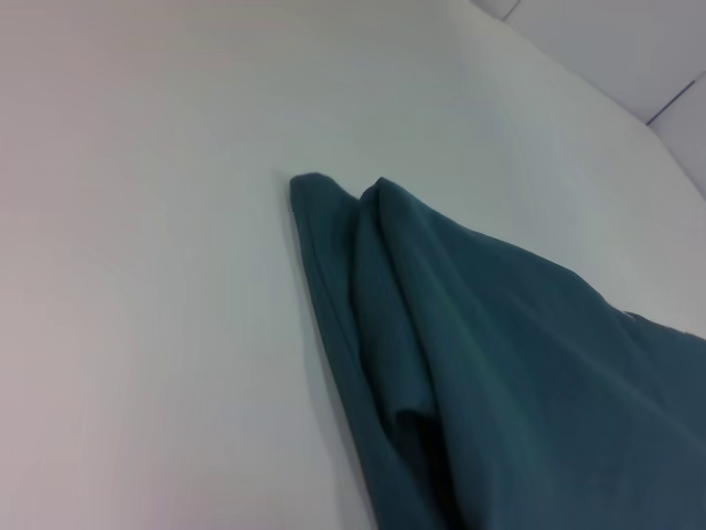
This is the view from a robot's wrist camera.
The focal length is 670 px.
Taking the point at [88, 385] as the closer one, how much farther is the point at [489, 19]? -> approximately 0.780 meters
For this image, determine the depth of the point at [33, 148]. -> approximately 0.261 meters
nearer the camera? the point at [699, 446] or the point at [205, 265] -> the point at [205, 265]
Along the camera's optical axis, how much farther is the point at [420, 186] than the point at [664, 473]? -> approximately 0.060 meters
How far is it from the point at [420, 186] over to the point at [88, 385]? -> approximately 0.289 meters
